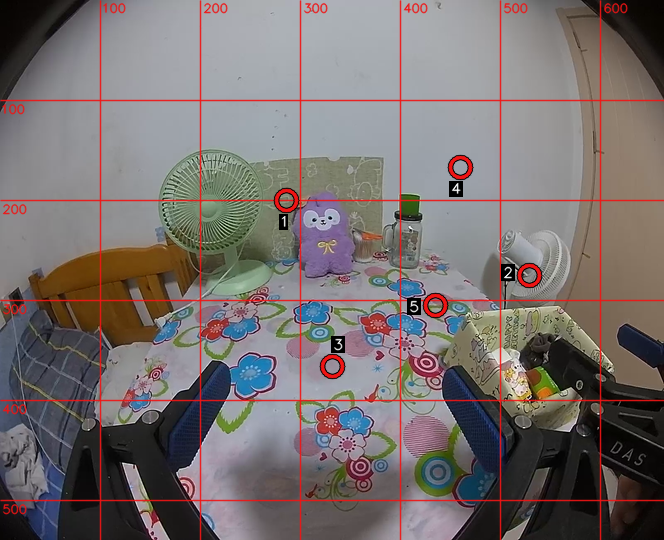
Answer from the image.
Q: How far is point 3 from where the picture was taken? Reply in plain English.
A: 35.8 cm.
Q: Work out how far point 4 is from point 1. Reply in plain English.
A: About 54.7 cm apart.
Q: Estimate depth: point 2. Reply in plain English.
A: The camera is 67.8 cm from point 2.
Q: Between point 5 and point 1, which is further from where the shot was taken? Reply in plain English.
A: The more distant is point 1.
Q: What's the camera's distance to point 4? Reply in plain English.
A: It's about 66.8 cm away.
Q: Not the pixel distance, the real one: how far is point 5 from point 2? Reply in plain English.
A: Just about 49.6 cm.
